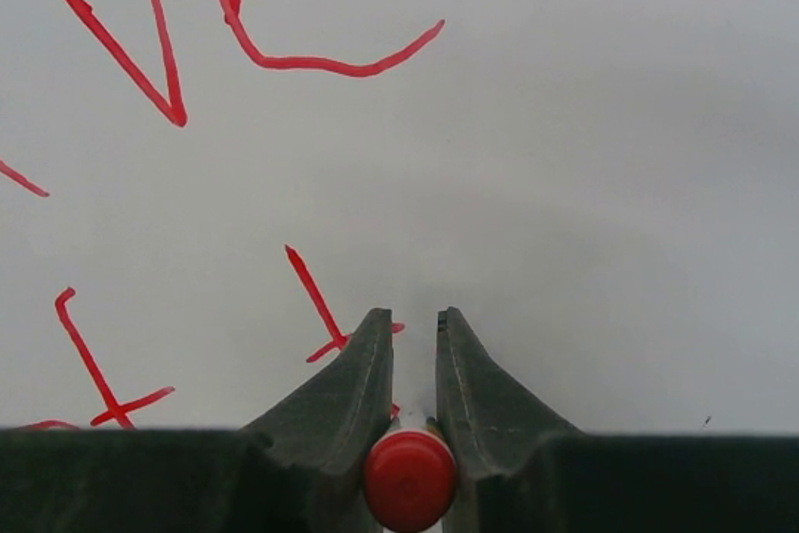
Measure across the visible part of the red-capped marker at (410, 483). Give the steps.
Actual span: about 1.3 cm
Endpoints: (399, 430), (421, 530)
Span in the image = sqrt((421 - 399)^2 + (530 - 430)^2) = 102 px
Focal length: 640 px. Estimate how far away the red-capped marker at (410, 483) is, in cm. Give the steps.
Depth = focal length * actual span / span in the image = 640 * 1.3 / 102 = 8.2 cm
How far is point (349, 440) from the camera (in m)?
0.076
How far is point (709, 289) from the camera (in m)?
0.169
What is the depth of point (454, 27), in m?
0.137
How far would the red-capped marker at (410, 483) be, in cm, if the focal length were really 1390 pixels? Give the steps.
Depth = focal length * actual span / span in the image = 1390 * 1.3 / 102 = 17.7 cm
